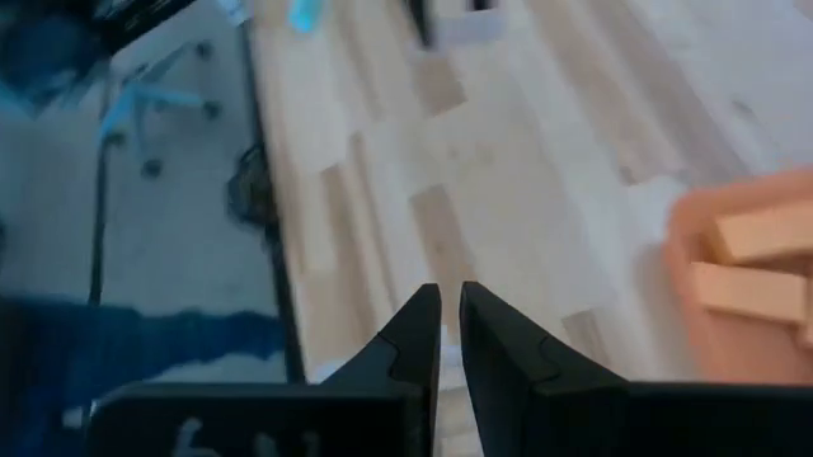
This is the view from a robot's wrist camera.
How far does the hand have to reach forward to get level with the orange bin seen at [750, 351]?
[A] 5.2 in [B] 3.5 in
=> [A] 5.2 in
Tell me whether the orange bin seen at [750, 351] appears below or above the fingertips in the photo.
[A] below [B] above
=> [A] below
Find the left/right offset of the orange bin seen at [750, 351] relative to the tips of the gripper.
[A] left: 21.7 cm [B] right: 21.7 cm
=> [B] right: 21.7 cm
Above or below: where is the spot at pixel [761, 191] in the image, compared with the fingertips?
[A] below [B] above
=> [B] above
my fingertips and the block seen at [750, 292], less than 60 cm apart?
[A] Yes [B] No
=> [A] Yes
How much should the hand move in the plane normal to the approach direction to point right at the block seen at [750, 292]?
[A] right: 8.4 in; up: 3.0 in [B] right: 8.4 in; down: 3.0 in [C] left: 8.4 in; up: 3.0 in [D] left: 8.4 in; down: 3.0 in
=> [B] right: 8.4 in; down: 3.0 in
